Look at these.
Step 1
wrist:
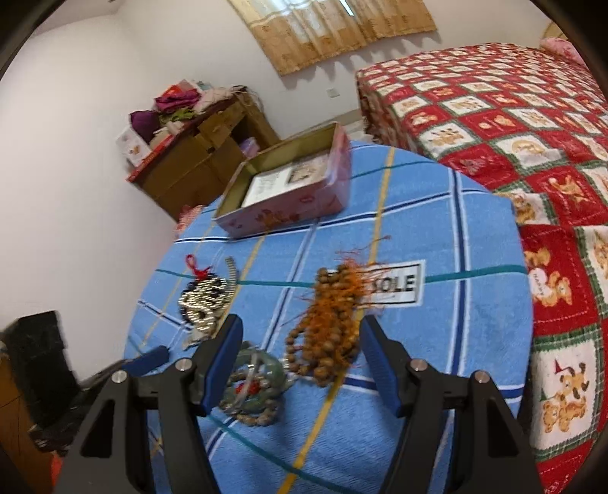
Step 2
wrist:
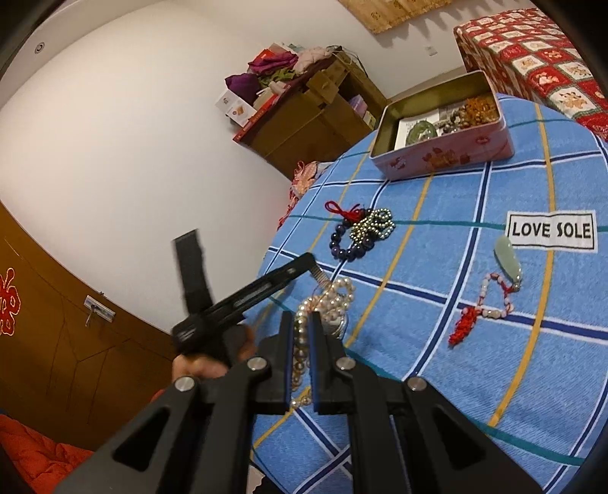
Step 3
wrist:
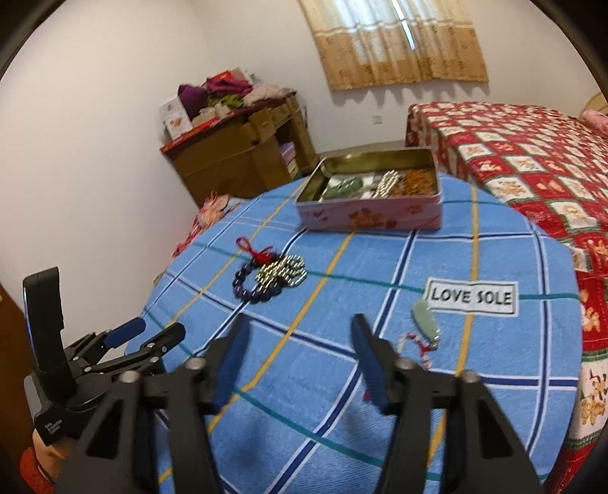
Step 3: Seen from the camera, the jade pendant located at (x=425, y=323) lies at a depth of 6.7 in.
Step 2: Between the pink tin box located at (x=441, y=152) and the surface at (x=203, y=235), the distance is 46.6 in.
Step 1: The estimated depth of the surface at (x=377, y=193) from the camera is 9.3 in.
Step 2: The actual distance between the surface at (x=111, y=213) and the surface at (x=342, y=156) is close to 43.7 in.
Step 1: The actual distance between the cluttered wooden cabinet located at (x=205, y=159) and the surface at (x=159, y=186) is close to 16.0 in.
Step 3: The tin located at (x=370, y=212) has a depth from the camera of 10.7 in.
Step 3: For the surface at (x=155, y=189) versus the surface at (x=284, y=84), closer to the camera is the surface at (x=155, y=189).
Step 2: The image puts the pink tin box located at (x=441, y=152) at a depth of 8.3 in.
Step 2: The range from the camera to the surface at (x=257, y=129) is 48.8 in.
